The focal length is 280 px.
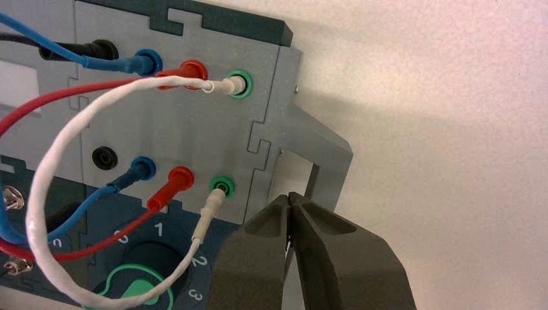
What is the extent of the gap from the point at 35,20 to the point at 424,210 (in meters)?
0.249

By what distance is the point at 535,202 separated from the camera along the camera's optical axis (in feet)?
0.565

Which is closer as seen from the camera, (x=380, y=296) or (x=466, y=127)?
(x=380, y=296)

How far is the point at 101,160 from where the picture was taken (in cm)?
15.7

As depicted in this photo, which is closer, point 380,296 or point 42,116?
point 380,296

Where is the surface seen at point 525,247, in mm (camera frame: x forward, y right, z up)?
(183, 171, -61)

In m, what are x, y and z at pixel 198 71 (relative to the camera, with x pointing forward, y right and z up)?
(0.135, -0.035, 0.042)

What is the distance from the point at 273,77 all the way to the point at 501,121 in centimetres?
13.7

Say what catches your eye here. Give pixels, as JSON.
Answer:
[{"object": "white wire", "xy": [48, 161]}]

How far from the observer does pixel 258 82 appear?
0.445ft

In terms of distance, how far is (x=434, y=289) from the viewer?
0.200m

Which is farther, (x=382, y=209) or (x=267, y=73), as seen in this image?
(x=382, y=209)

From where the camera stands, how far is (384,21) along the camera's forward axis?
0.490ft

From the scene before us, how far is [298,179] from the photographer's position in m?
0.187

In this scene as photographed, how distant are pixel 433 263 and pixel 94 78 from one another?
0.802ft

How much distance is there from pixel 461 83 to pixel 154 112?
171 millimetres

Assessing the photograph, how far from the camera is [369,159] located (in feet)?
0.578

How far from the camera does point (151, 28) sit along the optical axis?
13.3 centimetres
